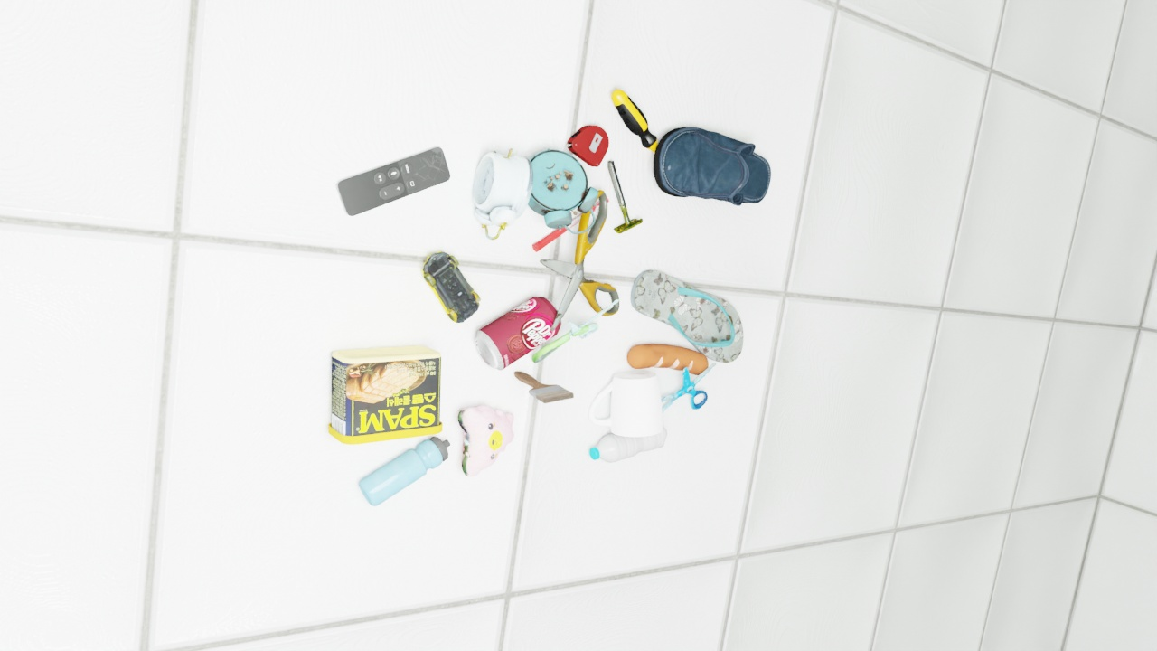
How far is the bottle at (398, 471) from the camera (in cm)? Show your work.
Edge pixels: (363, 496), (448, 441)
Actual size across the line of sight ≈ 13.4 cm
Size in the image = √((448 − 363)² + (496 − 441)²) = 101 px
Focal length ≈ 830 px
Depth = focal length × actual size / size in the image = 830 × 13.4 / 101 = 110.1 cm
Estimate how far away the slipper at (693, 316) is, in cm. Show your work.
Edge pixels: (636, 277), (742, 349)
Actual size across the line of sight ≈ 20.7 cm
Size in the image = √((742 − 636)² + (349 − 277)²) = 128 px
Depth = focal length × actual size / size in the image = 830 × 20.7 / 128 = 134.2 cm
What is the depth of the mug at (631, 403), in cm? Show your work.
Edge pixels: (590, 407), (662, 406)
Actual size across the line of sight ≈ 11.2 cm
Size in the image = √((662 − 590)² + (407 − 406)²) = 72 px
Depth = focal length × actual size / size in the image = 830 × 11.2 / 72 = 129.1 cm
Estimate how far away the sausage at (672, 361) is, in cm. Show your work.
Edge pixels: (626, 354), (708, 362)
Actual size across the line of sight ≈ 13.2 cm
Size in the image = √((708 − 626)² + (362 − 354)²) = 82 px
Depth = focal length × actual size / size in the image = 830 × 13.2 / 82 = 133.6 cm
